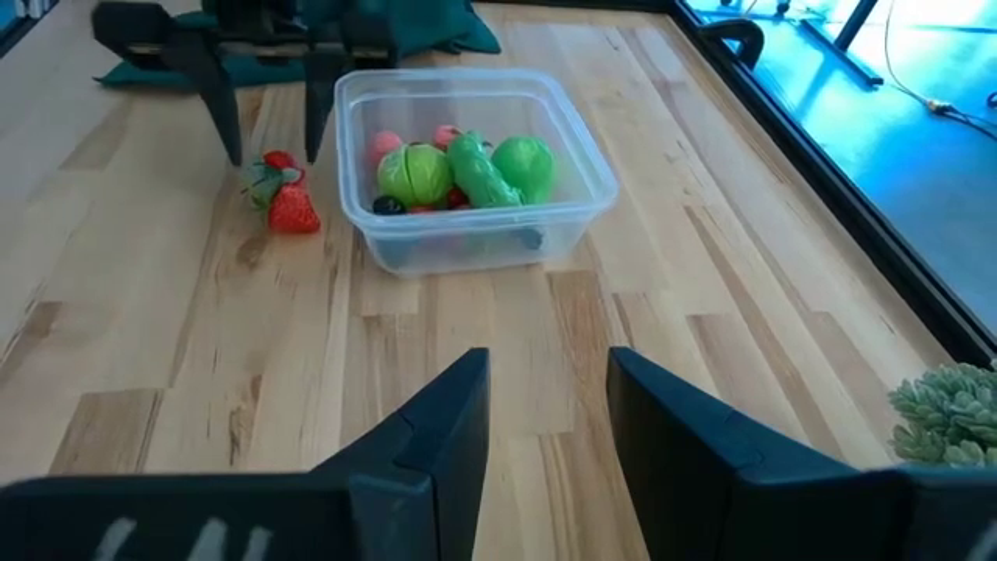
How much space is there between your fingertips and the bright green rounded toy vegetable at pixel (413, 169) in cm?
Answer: Roughly 26.5 cm
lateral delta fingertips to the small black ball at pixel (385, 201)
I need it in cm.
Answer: Left by 9.6 cm
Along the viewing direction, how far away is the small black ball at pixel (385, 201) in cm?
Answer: Roughly 34.8 cm
